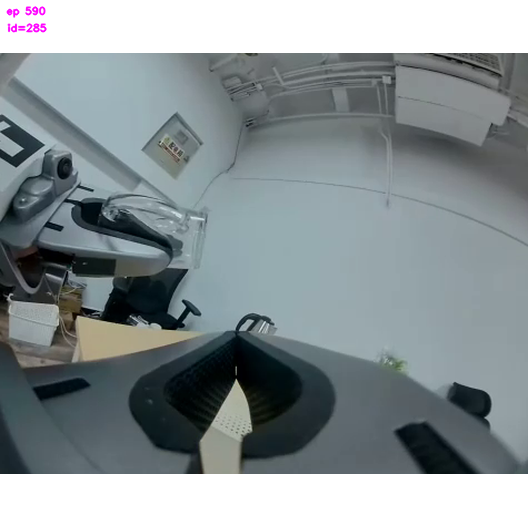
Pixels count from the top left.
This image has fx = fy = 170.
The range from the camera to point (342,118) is 1.31 m.
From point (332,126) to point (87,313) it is 2.93 m.
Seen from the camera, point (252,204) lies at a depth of 1.49 m.
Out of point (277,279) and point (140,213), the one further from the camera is point (277,279).
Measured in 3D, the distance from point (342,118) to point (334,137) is 0.29 m.
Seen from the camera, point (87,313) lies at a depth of 0.95 m.
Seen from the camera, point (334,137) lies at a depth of 1.34 m.
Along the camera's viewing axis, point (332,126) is 1.39 m out.
